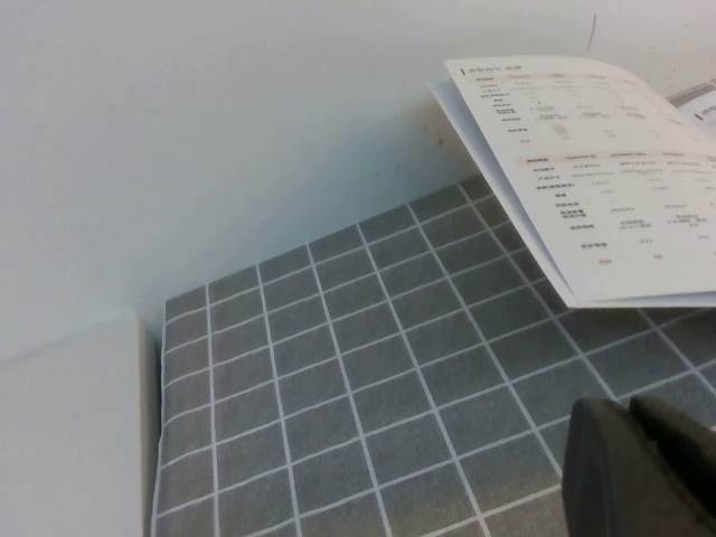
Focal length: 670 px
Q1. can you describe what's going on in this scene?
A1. a dark grey surface with a pale grid sits against a plain white background, with another plain white surface at the left. a curved sheet with columns of small print is at the upper right, and part of a dark gripper shows in the bottom right corner.

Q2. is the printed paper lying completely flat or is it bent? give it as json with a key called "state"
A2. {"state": "bent"}

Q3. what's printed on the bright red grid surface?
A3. it's dark grey, with pale grid lines

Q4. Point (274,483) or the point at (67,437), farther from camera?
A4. The point at (67,437)

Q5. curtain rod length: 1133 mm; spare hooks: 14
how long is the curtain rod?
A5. the curtain rod is 1133 mm long.

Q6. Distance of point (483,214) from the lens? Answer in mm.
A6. ~581 mm

